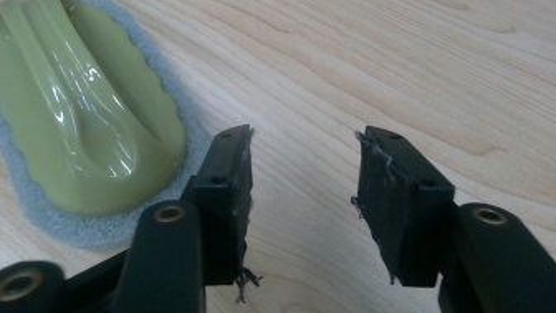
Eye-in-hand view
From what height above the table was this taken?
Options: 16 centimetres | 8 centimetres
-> 16 centimetres
